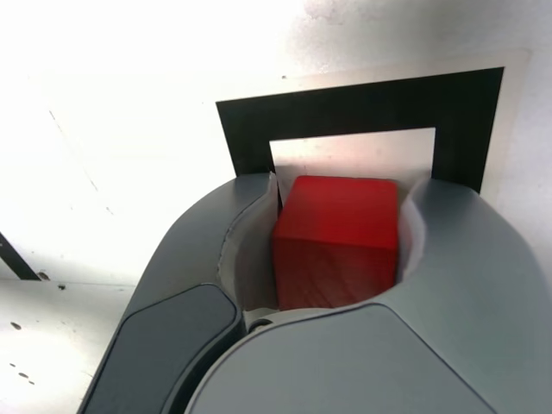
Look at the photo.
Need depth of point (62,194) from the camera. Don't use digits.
Seven inches

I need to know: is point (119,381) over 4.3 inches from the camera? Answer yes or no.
No

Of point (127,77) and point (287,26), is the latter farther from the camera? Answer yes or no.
No

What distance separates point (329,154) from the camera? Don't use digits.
Five inches

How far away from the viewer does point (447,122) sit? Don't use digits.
Five inches

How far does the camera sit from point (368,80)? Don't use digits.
Four inches

